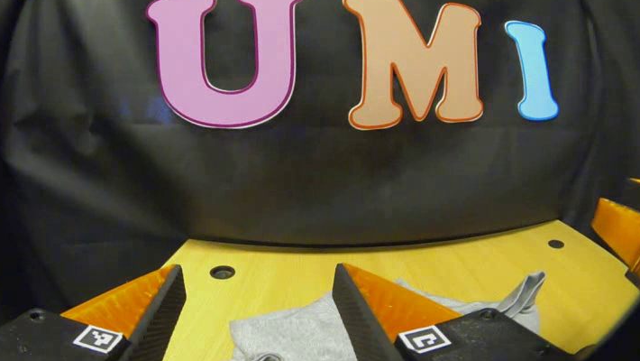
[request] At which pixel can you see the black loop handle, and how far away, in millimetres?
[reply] I can't find the black loop handle in this picture.
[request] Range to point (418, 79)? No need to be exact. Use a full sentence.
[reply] Relative to the camera, point (418, 79) sits at a depth of 442 mm.
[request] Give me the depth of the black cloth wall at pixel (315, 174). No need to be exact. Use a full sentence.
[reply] The distance between the camera and the black cloth wall at pixel (315, 174) comes out to 485 mm.
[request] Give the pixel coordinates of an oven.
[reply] There isn't an oven in this view.
